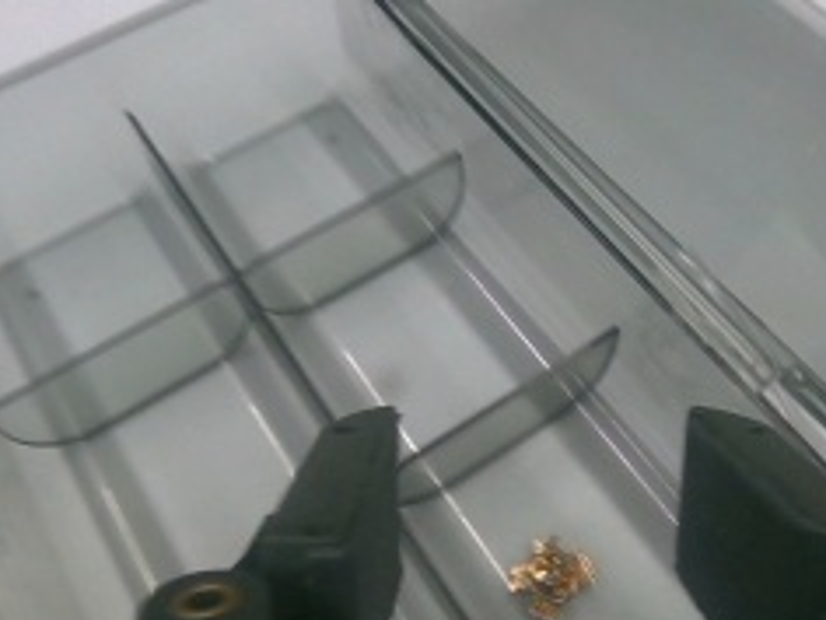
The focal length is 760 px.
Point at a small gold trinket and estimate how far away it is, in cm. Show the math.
Position in the image: (551, 576)
Endpoints: (528, 597), (575, 550)
Span in pixels = √((575 − 528)² + (597 − 550)²) = 66 px
Actual span ≈ 1.4 cm
Distance from the camera = focal length × actual span / span in pixels = 760 × 1.4 / 66 = 16.1 cm
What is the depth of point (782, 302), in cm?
18.9
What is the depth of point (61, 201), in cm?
19.7
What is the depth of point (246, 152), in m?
0.214
